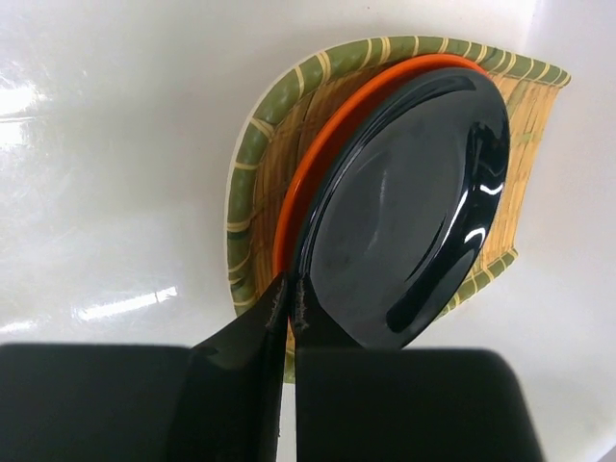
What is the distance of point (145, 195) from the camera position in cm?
15.5

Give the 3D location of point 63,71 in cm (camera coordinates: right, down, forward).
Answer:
(-8.2, -5.4, 12.5)

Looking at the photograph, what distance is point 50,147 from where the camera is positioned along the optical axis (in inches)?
5.19

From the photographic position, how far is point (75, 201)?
0.143 meters

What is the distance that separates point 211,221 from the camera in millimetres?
174

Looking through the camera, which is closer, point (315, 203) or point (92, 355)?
point (92, 355)

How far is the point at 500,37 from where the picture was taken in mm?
218

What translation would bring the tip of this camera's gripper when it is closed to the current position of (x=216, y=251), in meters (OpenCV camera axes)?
(-0.038, -0.008, 0.033)

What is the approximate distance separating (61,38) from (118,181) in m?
0.050

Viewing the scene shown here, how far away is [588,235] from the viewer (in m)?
0.226

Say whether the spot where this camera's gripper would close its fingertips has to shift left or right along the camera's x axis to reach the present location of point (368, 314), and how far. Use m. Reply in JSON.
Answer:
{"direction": "right", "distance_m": 0.037}

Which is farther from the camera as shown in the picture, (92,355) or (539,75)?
(539,75)

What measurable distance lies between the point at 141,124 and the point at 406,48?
0.103 metres

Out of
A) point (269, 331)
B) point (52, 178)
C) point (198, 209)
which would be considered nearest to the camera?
point (269, 331)

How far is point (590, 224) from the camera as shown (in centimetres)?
22.4

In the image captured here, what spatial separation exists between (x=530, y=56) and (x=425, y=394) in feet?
0.829

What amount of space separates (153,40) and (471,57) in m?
0.124

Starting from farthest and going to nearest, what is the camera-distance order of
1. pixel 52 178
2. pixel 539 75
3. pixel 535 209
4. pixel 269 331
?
pixel 535 209, pixel 539 75, pixel 52 178, pixel 269 331

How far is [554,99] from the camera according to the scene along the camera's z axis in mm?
217

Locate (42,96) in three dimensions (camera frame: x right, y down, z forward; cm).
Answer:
(-8.9, -4.6, 12.5)

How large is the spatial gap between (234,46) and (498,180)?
144 mm

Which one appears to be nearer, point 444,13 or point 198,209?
point 198,209

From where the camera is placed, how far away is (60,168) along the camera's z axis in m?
0.136

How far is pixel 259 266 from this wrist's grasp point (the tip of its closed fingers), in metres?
0.014

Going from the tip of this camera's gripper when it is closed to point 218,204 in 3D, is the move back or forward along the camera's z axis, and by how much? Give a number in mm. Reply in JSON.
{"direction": "forward", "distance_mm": 23}

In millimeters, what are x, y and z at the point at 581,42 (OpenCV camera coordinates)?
(148, -104, 202)

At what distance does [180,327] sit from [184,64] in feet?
0.399
